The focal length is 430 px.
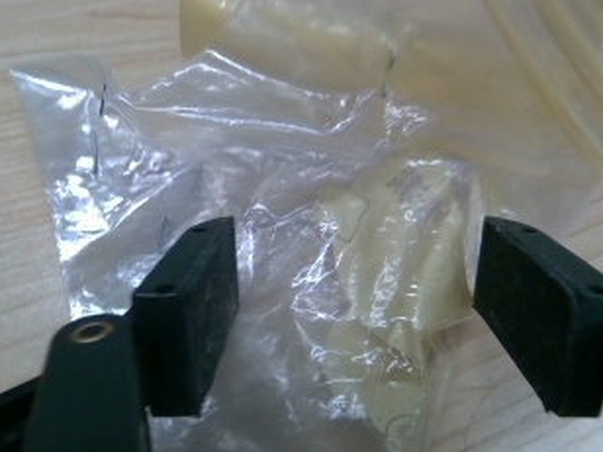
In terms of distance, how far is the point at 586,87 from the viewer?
0.15m

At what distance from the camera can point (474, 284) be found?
9.6cm

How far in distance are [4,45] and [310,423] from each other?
151 millimetres

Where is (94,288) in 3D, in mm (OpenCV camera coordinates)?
(-51, 15, 105)

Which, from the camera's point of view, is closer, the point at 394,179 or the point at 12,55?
the point at 394,179

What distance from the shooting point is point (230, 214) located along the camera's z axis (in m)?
0.10

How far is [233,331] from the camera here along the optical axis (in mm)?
91

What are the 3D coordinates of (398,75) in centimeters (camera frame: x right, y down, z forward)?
(3.1, -4.8, 13.4)

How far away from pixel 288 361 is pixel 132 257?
0.140ft

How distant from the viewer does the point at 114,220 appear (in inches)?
3.98

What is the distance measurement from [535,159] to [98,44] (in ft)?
0.49

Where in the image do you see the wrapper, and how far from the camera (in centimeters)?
(322,247), 9.9 centimeters

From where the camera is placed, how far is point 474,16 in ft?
0.52

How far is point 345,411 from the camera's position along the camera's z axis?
0.277ft

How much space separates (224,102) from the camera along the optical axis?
4.82 inches

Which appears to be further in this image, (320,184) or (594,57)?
(594,57)

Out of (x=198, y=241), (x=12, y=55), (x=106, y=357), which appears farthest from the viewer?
(x=12, y=55)

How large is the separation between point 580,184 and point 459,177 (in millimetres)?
50
